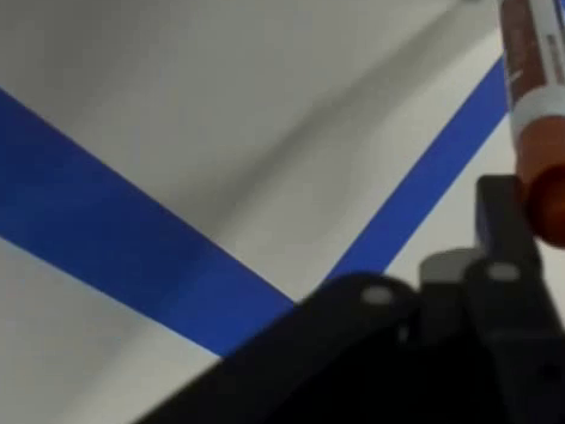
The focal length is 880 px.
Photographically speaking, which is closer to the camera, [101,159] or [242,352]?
[242,352]

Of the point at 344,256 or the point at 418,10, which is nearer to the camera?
the point at 418,10

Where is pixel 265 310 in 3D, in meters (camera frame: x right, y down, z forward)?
(-0.004, 0.028, 0.253)

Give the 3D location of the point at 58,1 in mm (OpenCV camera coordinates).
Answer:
(-42, -40, 168)

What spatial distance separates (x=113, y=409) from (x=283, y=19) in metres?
0.11

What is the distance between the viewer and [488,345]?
10.2cm

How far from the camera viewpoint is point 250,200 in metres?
0.23

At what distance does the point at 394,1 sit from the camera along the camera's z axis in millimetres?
223

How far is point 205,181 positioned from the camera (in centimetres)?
21.4

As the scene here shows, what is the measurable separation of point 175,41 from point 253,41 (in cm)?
2.0

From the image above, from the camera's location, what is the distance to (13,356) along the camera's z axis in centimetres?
20.5

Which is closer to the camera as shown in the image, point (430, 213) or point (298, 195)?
point (298, 195)

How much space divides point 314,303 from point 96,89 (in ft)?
0.28

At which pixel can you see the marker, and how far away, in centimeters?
(541, 53), 19.3 centimeters

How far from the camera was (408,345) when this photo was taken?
0.12m

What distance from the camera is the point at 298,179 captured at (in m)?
0.23

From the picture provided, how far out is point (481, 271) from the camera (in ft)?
0.41

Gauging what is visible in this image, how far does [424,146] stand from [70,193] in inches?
4.37
